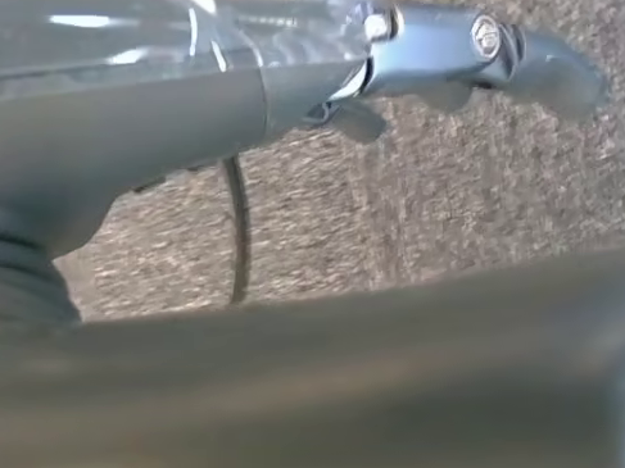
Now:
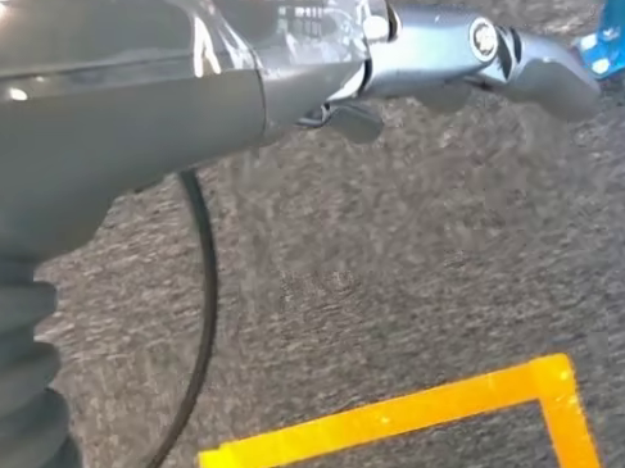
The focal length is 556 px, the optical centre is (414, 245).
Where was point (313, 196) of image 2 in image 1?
[451, 200]
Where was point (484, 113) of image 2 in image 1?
out of view
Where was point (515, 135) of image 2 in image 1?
out of view
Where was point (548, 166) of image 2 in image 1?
out of view
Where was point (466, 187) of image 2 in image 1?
out of view
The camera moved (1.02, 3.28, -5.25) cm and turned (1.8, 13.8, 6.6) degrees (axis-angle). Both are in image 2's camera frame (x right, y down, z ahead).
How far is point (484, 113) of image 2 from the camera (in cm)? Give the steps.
Same point in image 1: out of view, so can't triangulate
Depth ≈ 68.8 cm
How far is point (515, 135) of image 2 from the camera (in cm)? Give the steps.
Same point in image 1: out of view, so can't triangulate
Depth ≈ 68.1 cm
